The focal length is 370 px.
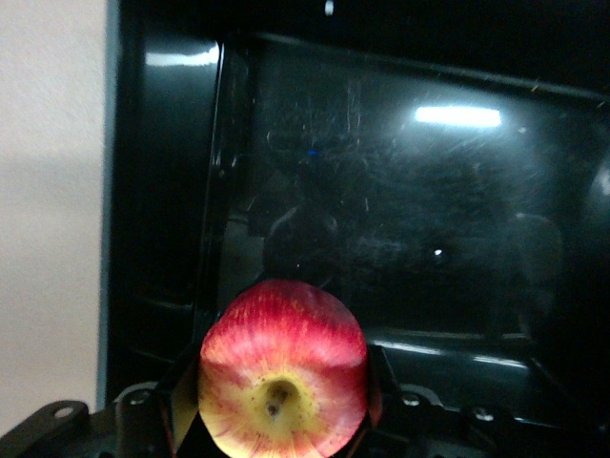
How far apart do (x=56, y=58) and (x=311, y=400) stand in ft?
0.758

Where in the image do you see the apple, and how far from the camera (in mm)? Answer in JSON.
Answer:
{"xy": [282, 366], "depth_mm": 127}

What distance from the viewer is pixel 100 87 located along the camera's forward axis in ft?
0.703

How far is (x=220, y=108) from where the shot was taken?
21.3 centimetres

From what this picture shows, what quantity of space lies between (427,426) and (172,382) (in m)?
0.082

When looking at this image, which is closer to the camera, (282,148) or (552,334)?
(282,148)

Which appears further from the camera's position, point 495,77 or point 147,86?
point 495,77

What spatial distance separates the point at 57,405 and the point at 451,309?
0.214 m

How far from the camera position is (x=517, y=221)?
0.224 m

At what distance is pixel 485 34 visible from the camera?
0.553ft

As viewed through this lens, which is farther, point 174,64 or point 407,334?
point 407,334

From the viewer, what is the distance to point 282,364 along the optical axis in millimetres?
127

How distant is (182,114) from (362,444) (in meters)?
0.154

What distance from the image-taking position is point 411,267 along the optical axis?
0.234 m

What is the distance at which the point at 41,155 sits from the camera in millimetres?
226

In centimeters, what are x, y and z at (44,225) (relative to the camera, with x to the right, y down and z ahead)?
(-17.1, -0.5, 23.7)

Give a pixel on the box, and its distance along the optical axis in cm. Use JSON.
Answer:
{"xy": [162, 191], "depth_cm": 16.7}

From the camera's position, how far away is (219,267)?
237 millimetres

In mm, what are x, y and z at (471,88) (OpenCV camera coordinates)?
(92, -81, 206)
